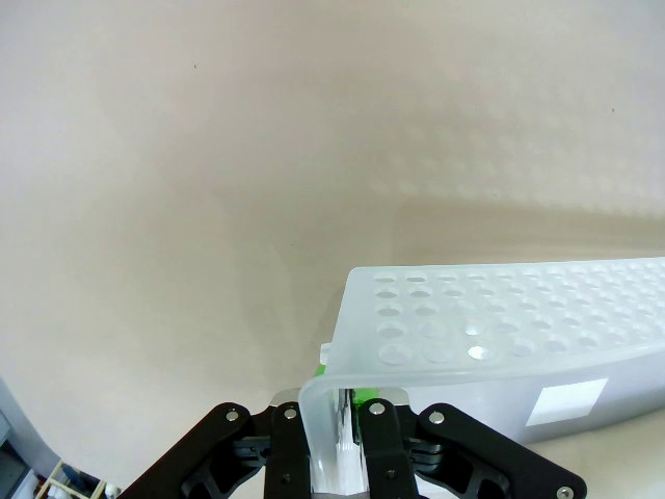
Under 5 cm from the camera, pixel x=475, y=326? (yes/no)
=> no
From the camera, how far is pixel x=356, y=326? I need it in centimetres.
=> 10.9 cm
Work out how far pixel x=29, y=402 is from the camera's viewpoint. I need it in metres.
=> 0.306 m
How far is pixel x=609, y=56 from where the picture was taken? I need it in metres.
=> 0.112 m
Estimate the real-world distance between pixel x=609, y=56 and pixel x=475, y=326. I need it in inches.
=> 5.1 in
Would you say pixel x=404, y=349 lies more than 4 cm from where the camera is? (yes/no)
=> yes
